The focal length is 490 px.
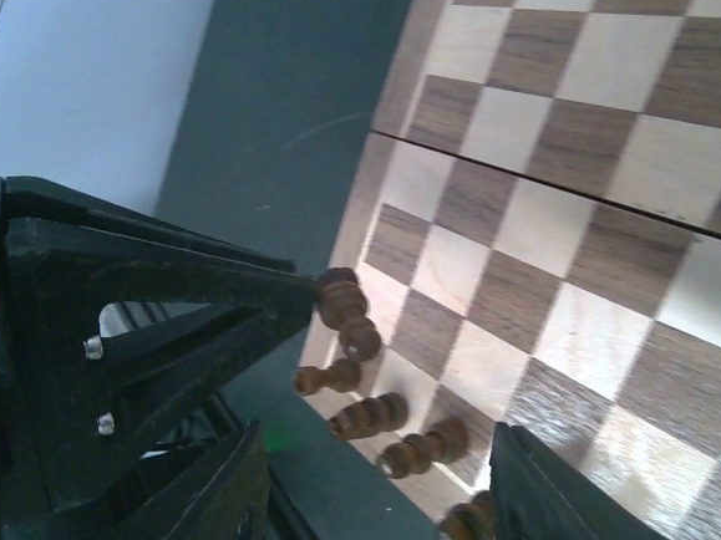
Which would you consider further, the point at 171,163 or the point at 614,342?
the point at 171,163

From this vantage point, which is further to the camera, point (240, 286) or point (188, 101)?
point (188, 101)

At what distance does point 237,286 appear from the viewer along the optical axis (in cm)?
12.8

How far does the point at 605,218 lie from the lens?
16.0 cm

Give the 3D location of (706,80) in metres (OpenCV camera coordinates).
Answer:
(0.102, -0.056, 0.142)

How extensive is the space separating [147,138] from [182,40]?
103 mm

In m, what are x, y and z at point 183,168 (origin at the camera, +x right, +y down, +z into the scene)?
(-0.155, -0.089, 0.429)

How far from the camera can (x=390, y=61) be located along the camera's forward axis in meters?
0.265

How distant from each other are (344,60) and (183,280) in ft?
0.716

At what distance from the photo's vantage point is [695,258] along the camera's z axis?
0.141 meters

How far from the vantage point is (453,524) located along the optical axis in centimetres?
13.8

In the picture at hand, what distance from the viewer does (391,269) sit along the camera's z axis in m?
0.223

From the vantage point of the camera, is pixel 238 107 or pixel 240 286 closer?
pixel 240 286

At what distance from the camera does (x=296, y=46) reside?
324mm

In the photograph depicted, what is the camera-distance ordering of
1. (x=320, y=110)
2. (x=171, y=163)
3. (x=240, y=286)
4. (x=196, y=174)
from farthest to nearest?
(x=171, y=163) → (x=196, y=174) → (x=320, y=110) → (x=240, y=286)

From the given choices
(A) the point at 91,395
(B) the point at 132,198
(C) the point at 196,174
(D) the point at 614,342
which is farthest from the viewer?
(B) the point at 132,198

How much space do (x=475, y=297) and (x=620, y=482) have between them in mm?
79

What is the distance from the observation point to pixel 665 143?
149 millimetres

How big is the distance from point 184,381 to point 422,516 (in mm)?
158

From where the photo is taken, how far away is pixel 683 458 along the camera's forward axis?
141 mm

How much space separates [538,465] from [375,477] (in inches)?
7.95

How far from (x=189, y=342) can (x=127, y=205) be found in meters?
0.435

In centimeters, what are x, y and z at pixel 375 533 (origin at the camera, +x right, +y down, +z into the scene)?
(0.8, 13.9, 25.3)
